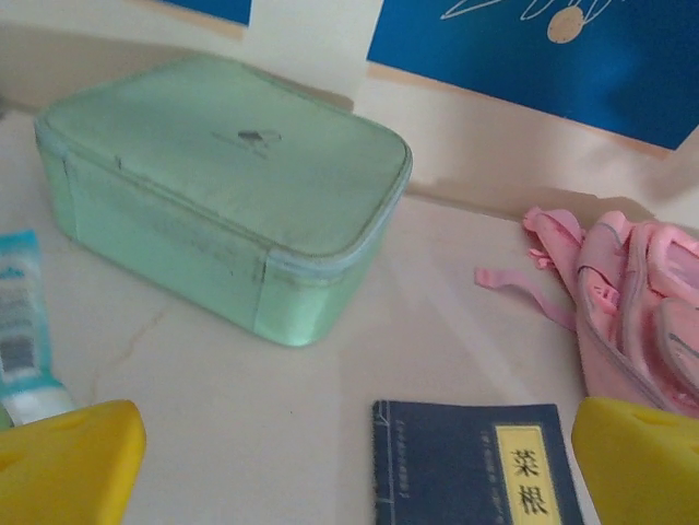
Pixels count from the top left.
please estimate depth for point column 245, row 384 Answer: 29.6 centimetres
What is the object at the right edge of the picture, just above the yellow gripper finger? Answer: It is a pink bag with straps.
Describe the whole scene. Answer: Several everyday items rest on a pale surface against a light wall with blue pictures on it. A light green case sits toward the back, with a tube at the left, and a dark blue book and a pink bag toward the right. Two yellow gripper fingers show at the bottom corners.
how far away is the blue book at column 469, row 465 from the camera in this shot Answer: 28.2 centimetres
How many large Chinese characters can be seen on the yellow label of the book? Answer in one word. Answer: Two
